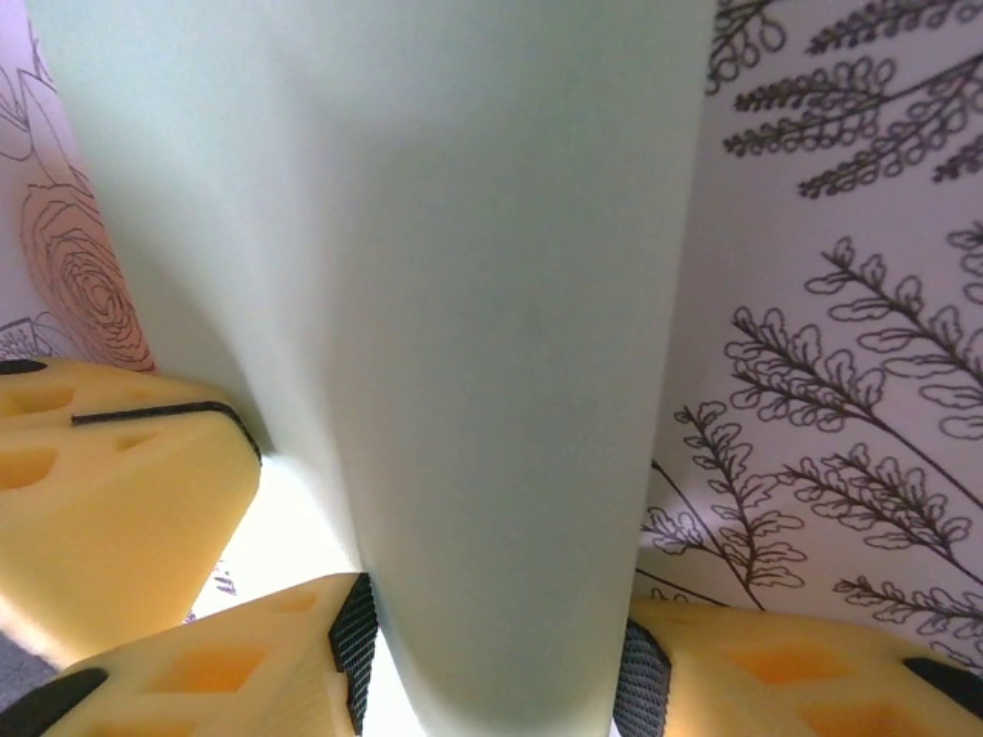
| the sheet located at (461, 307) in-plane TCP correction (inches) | left by 0.2 / up by 2.0 |
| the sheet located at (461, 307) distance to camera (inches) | 2.6 |
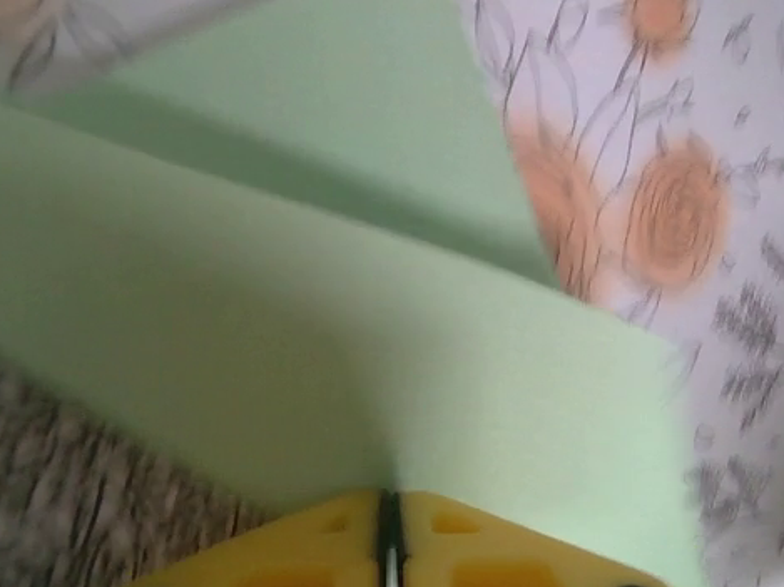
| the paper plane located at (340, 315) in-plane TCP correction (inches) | left by 0.3 / up by 1.2 |
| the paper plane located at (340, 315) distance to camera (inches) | 3.4 |
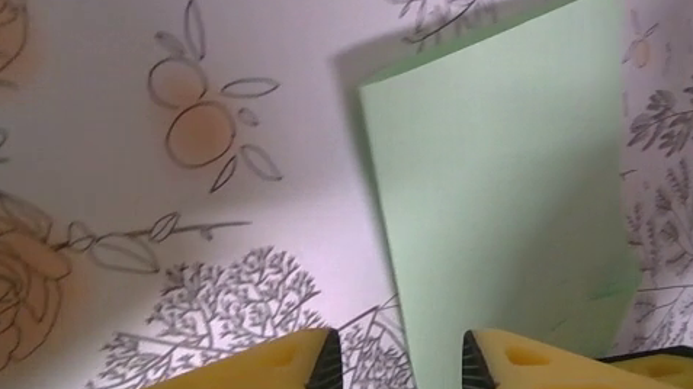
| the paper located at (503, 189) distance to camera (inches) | 6.1 |
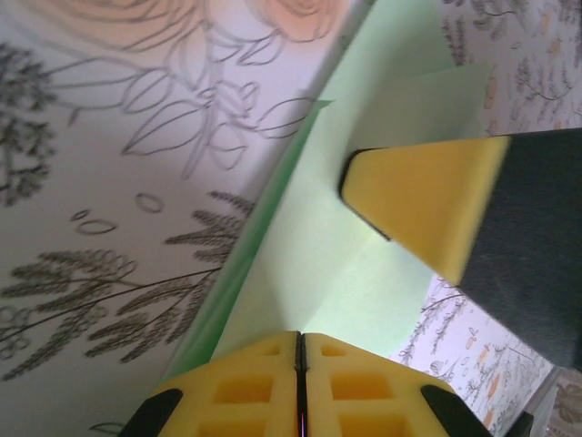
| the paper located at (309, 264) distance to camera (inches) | 4.1 |
